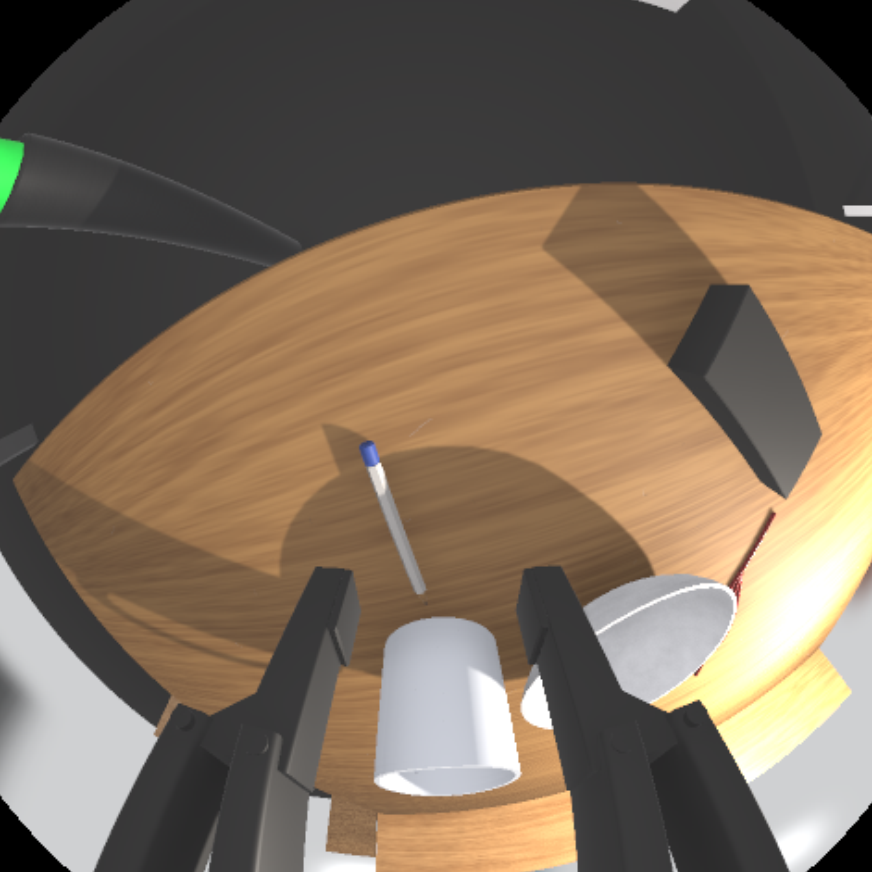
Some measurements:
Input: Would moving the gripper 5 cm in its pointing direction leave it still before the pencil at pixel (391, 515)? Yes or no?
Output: Yes.
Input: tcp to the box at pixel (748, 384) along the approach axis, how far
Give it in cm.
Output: 6.7 cm.
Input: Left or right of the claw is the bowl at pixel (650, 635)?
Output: Right.
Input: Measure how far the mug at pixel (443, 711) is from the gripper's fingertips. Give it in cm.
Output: 12.0 cm.
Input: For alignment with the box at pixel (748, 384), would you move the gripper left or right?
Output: Right.
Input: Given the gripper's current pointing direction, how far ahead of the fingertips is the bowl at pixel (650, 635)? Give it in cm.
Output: 9.1 cm.
